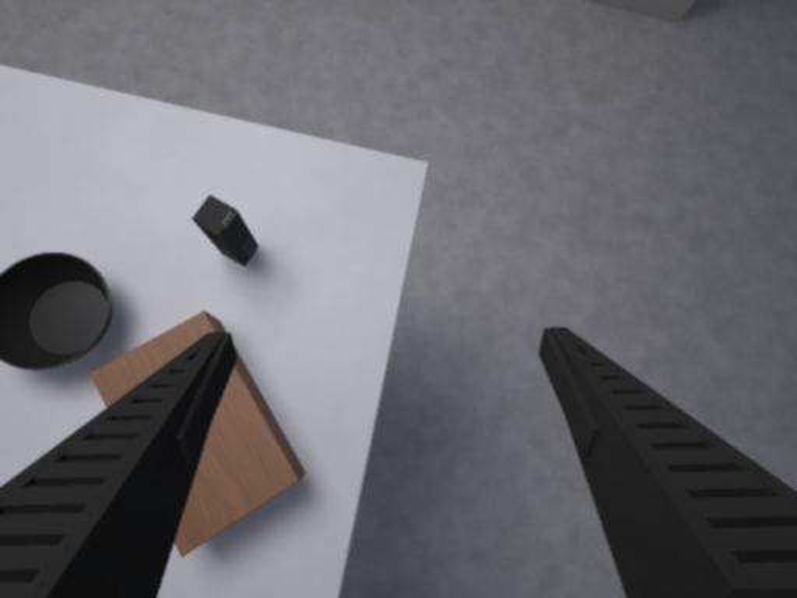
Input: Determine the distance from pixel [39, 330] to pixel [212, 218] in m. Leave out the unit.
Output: 0.232
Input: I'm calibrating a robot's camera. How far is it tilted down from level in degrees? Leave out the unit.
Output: 76
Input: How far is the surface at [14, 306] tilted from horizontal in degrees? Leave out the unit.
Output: 60
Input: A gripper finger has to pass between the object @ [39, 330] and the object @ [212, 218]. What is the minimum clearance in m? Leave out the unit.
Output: 0.106
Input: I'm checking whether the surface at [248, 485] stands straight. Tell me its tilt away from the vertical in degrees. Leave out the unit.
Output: 90
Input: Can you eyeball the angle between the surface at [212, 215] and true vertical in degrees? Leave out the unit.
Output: 90
